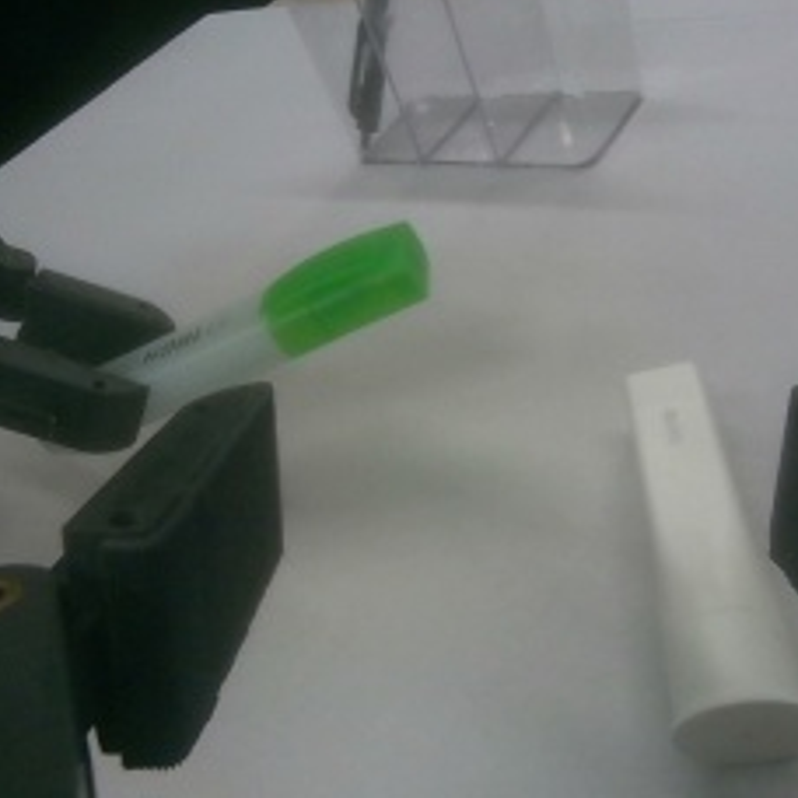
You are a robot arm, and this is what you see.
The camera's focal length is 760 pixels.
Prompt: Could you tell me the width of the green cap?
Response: 2 centimetres

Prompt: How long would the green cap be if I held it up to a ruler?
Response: 4 centimetres

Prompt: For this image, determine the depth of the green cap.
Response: 19 centimetres

